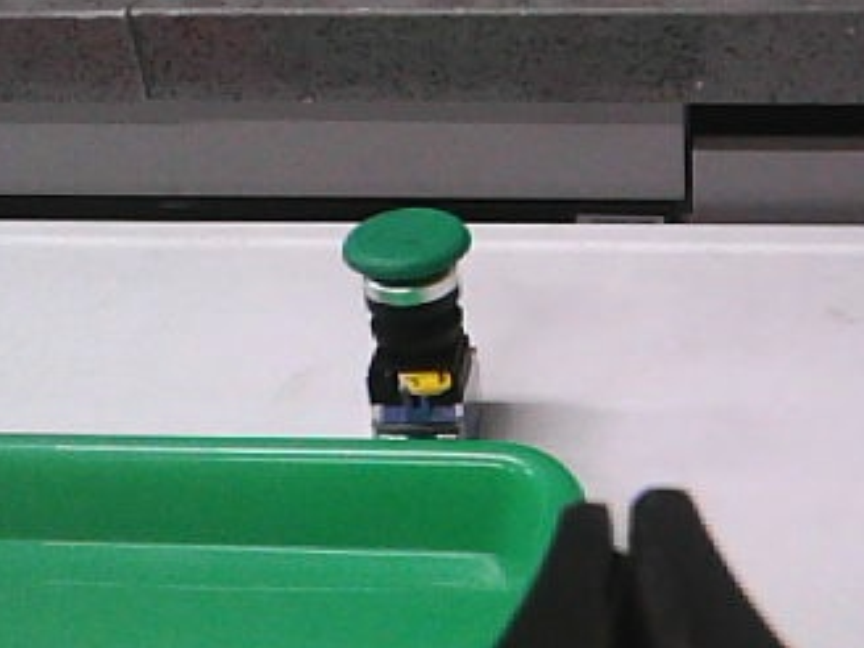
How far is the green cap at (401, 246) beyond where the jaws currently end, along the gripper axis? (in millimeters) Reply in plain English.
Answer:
The forward offset of the green cap at (401, 246) from the gripper's fingertips along the gripper's axis is 265mm.
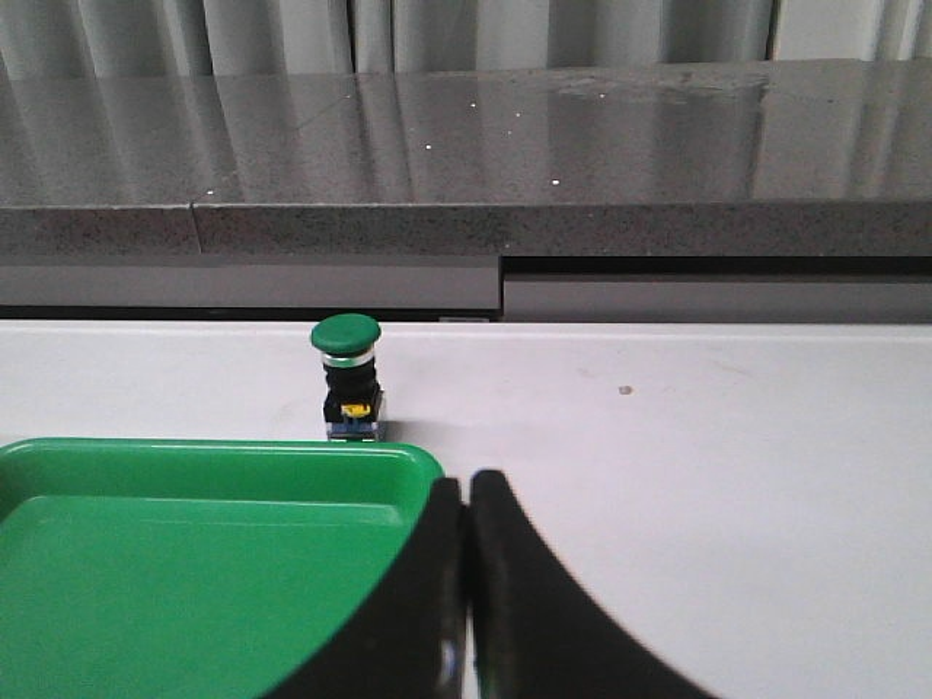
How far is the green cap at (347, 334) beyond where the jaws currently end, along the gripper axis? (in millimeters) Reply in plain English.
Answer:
The forward offset of the green cap at (347, 334) from the gripper's fingertips along the gripper's axis is 267mm.
